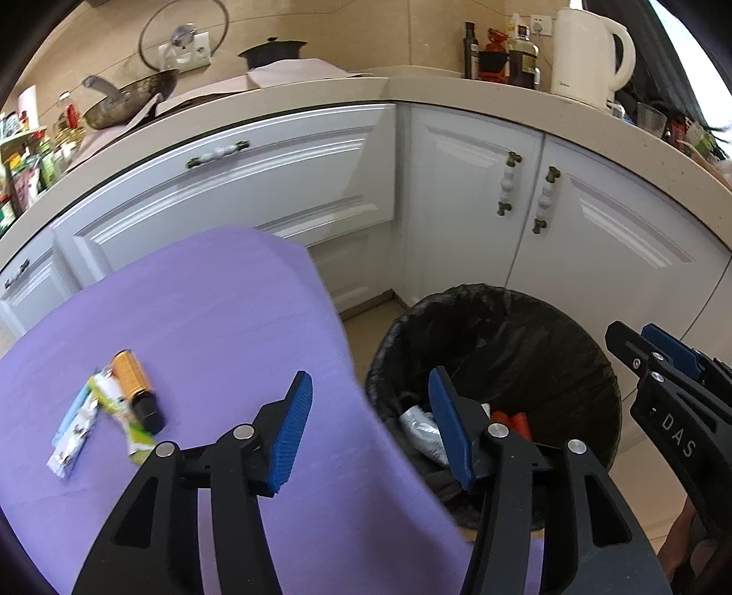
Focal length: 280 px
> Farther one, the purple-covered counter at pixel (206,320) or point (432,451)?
That's point (432,451).
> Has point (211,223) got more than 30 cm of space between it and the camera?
yes
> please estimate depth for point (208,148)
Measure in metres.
Looks like 0.38 m.
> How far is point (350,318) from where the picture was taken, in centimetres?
Its depth is about 98 cm.
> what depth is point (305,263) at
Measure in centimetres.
Around 34 cm.
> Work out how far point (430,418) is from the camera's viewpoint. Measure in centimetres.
Maybe 32 cm.
